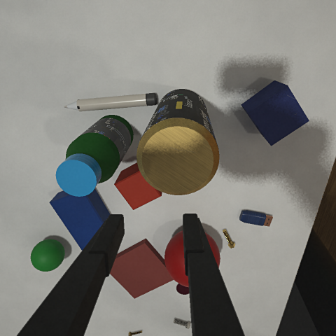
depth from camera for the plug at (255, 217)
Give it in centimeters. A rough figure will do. 33
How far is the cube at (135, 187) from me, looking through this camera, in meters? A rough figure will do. 0.29
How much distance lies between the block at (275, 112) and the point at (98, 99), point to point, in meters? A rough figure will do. 0.17
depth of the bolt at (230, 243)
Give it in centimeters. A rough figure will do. 35
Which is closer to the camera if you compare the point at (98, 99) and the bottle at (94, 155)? bottle at (94, 155)
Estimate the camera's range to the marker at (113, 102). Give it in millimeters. 282
